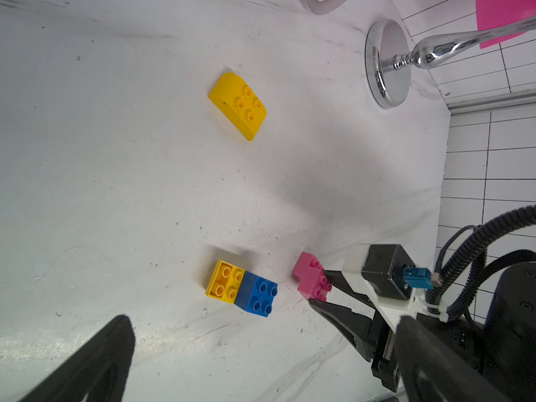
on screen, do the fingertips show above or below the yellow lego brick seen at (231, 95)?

below

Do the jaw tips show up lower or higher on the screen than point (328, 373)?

higher

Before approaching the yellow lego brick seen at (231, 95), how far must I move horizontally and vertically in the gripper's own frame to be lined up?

1.0 in to the left / 1.6 in up

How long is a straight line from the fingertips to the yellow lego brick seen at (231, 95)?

8.2 in

